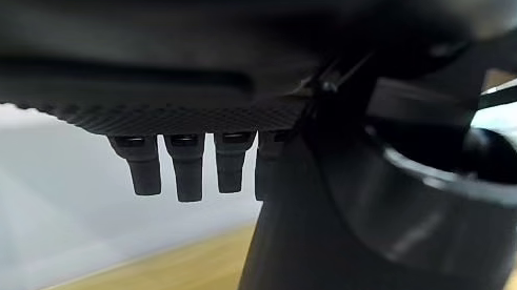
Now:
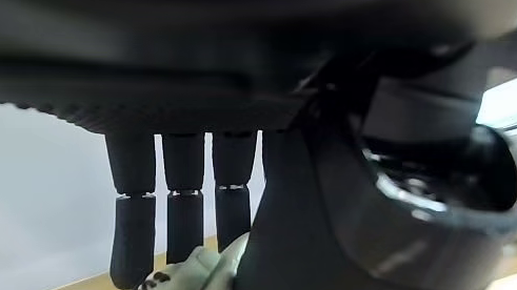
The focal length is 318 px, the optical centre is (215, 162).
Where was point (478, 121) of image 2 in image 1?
on the gripper
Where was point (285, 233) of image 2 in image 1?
on the gripper
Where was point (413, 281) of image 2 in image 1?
on the gripper
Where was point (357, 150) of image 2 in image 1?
on the gripper
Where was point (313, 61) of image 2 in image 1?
on the gripper
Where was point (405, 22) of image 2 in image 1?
on the gripper
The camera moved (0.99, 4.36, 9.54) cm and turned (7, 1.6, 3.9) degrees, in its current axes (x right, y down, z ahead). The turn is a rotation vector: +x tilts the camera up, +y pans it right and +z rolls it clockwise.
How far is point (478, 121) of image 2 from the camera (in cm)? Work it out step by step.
In image 1: it moves with the camera, so can't triangulate
Depth by eye: about 6.1 cm
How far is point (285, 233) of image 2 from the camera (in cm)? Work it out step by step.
In image 1: it moves with the camera, so can't triangulate
Depth by eye: about 7.1 cm
